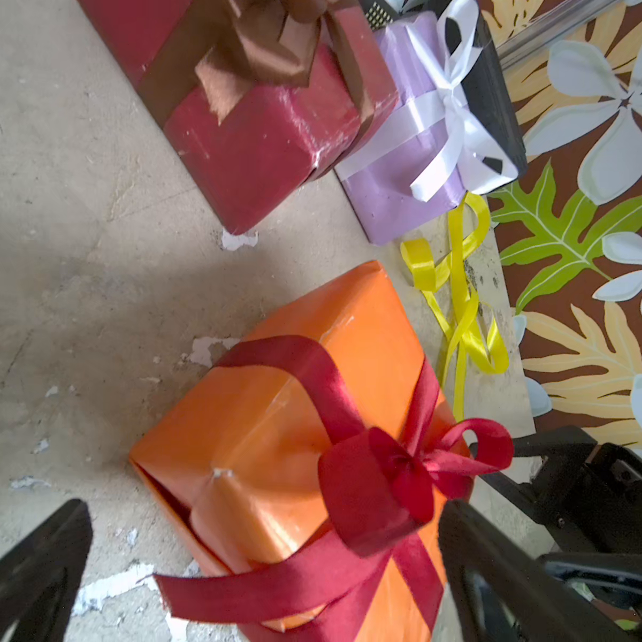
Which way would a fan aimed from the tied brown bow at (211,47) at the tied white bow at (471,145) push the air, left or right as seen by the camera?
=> Right
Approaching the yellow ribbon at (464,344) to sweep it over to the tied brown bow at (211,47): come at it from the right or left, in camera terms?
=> Right
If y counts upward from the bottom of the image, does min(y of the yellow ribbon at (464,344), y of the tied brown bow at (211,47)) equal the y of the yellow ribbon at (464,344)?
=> Yes
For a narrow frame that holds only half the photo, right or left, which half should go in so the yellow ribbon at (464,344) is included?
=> Right
